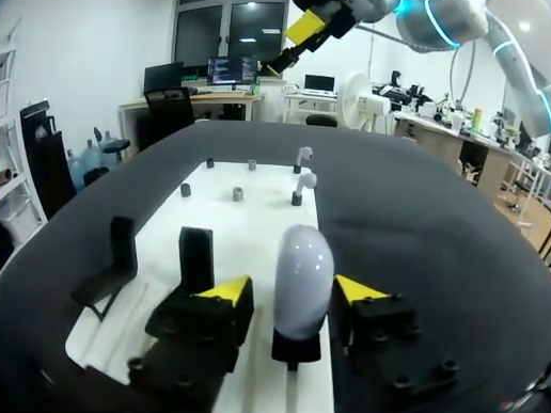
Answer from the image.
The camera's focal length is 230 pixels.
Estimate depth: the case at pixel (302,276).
7.7 centimetres
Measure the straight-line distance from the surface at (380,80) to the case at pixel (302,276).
296.1 centimetres
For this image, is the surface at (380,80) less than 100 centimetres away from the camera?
nope
